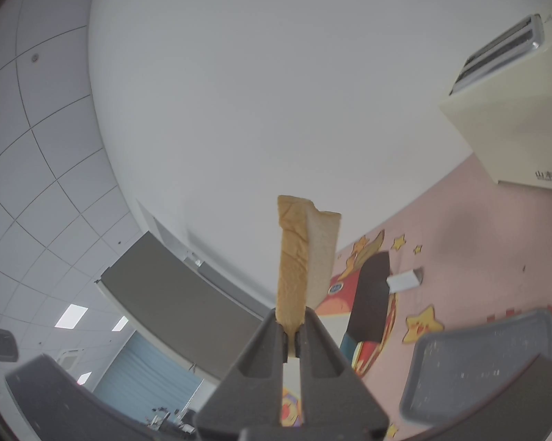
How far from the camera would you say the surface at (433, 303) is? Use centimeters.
Its depth is about 17.1 cm.

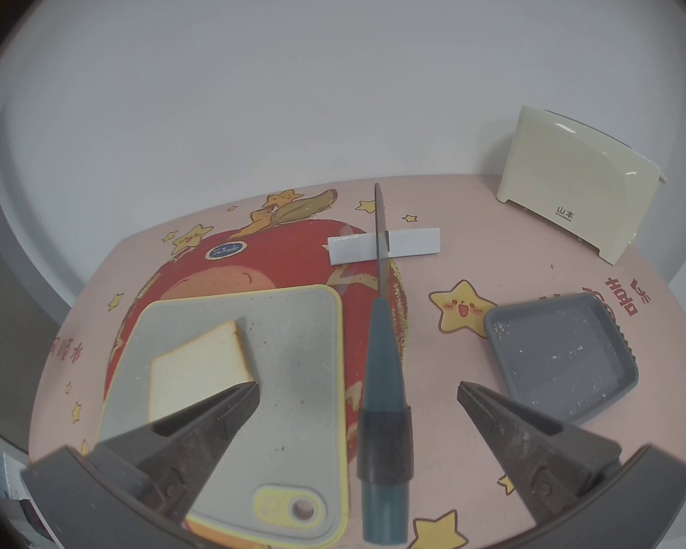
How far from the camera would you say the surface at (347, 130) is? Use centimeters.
Its depth is about 32.2 cm.

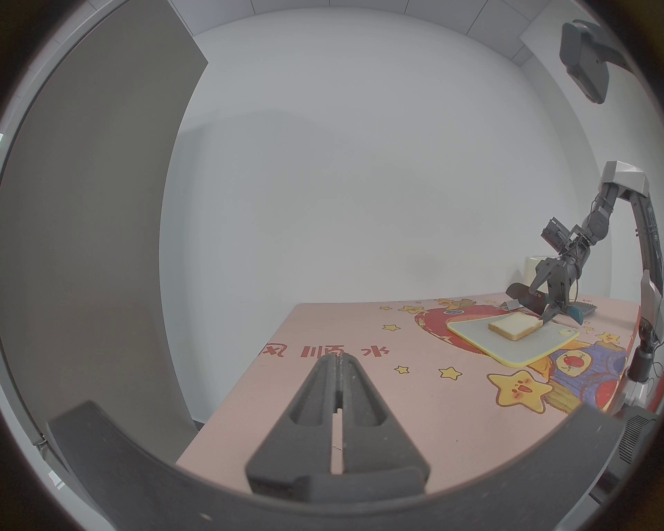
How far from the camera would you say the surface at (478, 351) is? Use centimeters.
Its depth is about 21.7 cm.

